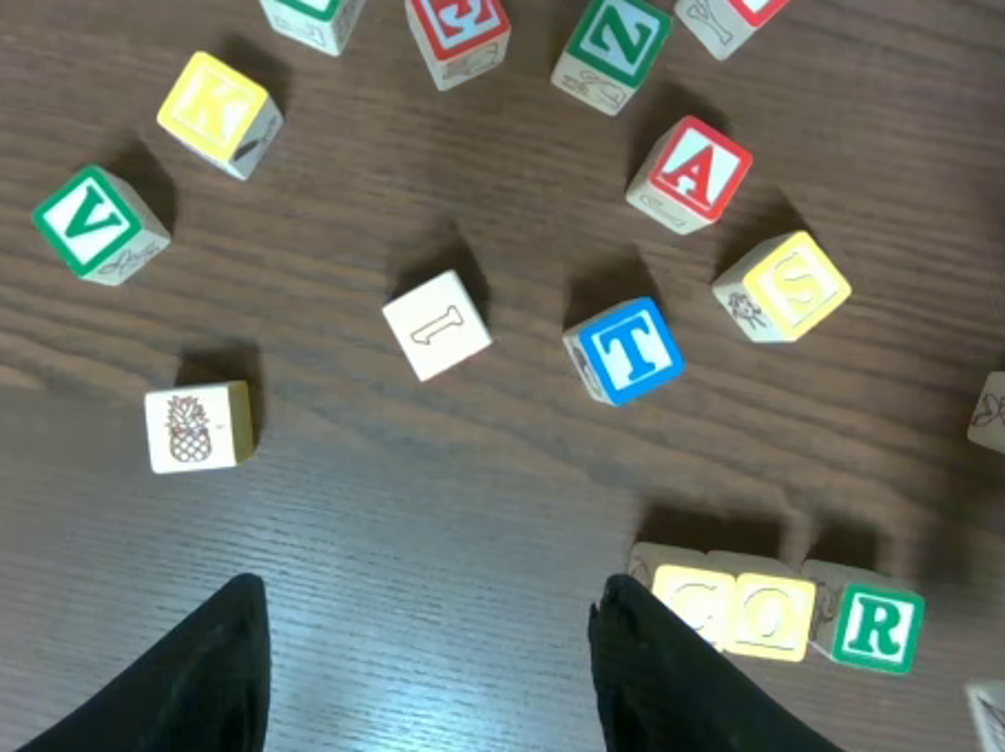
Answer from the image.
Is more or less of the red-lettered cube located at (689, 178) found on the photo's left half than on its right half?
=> less
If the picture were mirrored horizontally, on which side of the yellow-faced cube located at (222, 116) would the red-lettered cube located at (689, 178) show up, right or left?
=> left
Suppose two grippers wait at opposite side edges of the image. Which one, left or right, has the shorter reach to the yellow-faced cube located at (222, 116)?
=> left
